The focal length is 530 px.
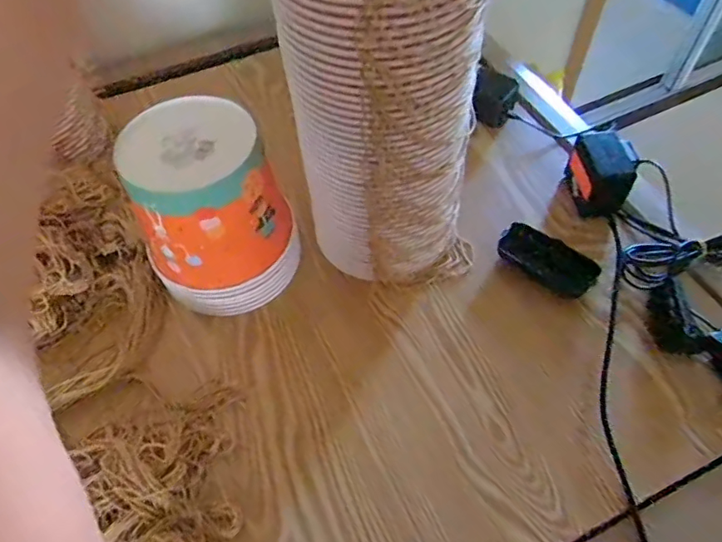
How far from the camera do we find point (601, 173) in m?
0.622

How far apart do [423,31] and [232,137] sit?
22.0 cm

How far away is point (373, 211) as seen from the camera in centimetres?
50.3

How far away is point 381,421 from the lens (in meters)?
0.522

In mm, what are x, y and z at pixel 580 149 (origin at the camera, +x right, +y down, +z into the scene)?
(265, -147, 635)

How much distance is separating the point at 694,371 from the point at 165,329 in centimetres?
55.2

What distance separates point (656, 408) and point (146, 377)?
512 millimetres

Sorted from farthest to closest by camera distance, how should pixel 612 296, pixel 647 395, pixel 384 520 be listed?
1. pixel 612 296
2. pixel 647 395
3. pixel 384 520

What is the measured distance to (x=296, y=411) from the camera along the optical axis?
0.528 metres

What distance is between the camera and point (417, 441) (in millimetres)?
509

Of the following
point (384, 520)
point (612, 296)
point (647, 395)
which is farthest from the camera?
point (612, 296)

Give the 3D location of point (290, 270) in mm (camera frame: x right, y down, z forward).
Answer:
(-82, 0, 613)

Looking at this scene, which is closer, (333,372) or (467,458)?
(467,458)

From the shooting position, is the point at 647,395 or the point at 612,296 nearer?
the point at 647,395

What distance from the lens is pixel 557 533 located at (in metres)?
0.461

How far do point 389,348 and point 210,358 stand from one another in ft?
0.627

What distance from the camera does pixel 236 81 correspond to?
2.732 ft

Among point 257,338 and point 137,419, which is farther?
point 257,338

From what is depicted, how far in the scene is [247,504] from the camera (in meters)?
0.479

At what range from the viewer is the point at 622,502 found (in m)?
0.471

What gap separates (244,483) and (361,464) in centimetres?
11.1

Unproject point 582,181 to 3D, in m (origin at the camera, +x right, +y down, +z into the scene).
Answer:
(0.270, -0.109, 0.639)

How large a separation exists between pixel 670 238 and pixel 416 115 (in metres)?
0.373
